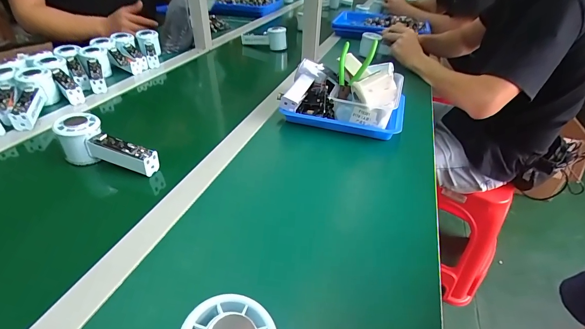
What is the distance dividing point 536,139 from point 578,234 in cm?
106.3

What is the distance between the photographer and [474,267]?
3.396 feet

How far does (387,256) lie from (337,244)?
106 mm

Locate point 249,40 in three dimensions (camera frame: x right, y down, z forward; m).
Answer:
(-0.137, -0.392, 0.968)

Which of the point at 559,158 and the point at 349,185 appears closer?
the point at 349,185

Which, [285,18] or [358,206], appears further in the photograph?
[285,18]

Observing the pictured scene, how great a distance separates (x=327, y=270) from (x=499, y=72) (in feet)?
1.778

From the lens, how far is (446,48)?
998mm

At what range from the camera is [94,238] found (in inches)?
25.06

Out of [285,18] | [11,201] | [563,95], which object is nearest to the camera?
[11,201]

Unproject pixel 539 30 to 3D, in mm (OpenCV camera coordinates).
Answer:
(485, -264, 603)

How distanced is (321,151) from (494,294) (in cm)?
113.1

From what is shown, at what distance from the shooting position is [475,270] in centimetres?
103.8

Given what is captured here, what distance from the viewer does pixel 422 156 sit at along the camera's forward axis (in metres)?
0.592

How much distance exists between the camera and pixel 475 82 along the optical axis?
25.67 inches

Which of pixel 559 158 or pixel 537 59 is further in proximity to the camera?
pixel 559 158

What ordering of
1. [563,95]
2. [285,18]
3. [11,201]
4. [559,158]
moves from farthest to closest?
[285,18] > [559,158] > [563,95] > [11,201]

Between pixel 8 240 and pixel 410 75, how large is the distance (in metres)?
0.906

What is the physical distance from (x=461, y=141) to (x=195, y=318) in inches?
35.69

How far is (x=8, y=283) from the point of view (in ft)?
1.936

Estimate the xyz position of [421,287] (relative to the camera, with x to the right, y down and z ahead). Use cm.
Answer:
(26.7, 25.4, 63.1)

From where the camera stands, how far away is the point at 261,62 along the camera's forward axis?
99.6 cm

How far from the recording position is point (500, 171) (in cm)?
86.2
